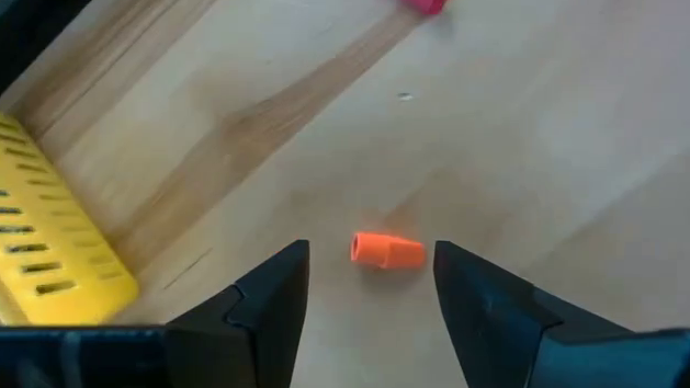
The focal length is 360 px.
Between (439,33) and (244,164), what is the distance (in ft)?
0.277

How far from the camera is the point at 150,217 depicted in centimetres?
14.0

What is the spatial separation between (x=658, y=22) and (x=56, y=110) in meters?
0.222

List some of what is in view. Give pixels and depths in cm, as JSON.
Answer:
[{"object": "yellow bin", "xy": [42, 231], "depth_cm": 12.0}, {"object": "small orange eraser cap", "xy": [387, 251], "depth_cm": 12.3}]

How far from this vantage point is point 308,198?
0.428 feet

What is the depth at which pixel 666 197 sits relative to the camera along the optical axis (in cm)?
11.4

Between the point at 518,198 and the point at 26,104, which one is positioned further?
the point at 26,104

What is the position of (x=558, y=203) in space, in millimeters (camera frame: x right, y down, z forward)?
(72, 3, 119)

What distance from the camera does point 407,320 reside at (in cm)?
12.6

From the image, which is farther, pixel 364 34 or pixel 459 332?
pixel 364 34

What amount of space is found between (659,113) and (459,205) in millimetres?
70

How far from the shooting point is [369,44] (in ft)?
0.416

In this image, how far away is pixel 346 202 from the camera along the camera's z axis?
12.9cm

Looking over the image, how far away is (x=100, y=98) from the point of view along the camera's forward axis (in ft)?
0.464

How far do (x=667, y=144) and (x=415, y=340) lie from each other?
10.6 cm

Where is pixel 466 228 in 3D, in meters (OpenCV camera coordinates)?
(0.042, 0.012, 0.123)

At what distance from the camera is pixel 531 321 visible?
2.39 inches

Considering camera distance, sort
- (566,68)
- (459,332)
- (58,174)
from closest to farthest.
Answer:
1. (459,332)
2. (566,68)
3. (58,174)
